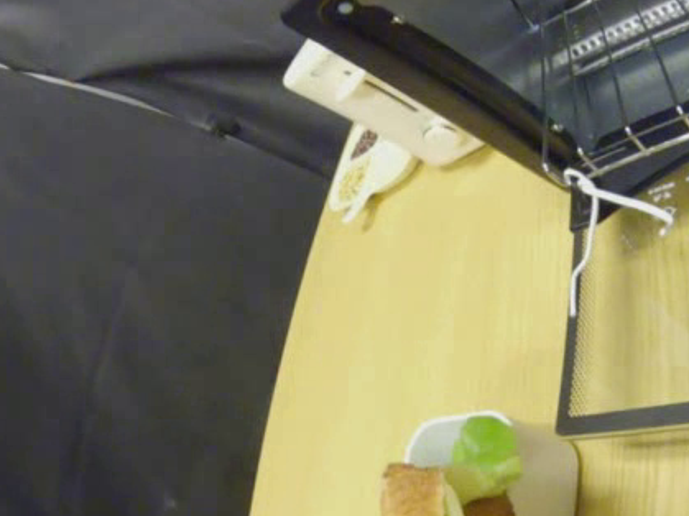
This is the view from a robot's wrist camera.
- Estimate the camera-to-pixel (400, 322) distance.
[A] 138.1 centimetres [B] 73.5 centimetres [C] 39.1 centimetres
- [C]
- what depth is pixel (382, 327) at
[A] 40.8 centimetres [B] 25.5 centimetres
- [A]
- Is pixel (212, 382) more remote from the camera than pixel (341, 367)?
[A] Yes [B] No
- [A]
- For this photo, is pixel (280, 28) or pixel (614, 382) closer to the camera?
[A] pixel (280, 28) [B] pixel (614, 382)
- [B]
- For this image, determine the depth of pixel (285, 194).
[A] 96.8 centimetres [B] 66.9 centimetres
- [A]
